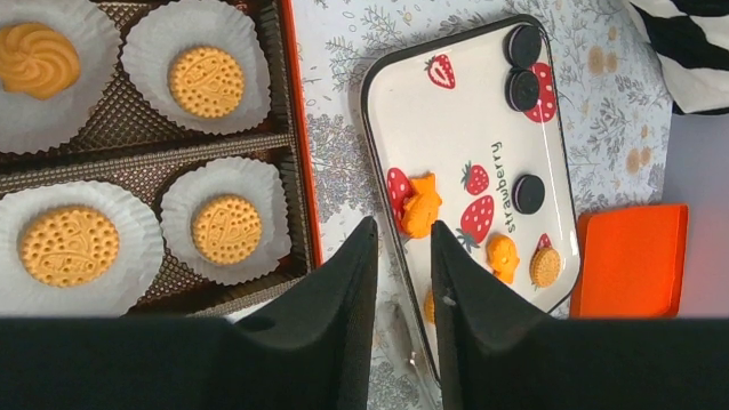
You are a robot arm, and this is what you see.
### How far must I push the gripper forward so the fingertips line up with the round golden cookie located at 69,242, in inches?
Still 2.6 in.

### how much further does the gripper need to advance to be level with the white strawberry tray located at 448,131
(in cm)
Around 25.7 cm forward.

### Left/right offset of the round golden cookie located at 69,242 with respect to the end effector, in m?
Close to 0.199 m to the left.

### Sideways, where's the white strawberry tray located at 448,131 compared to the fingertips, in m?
For the white strawberry tray located at 448,131: 0.037 m to the right.

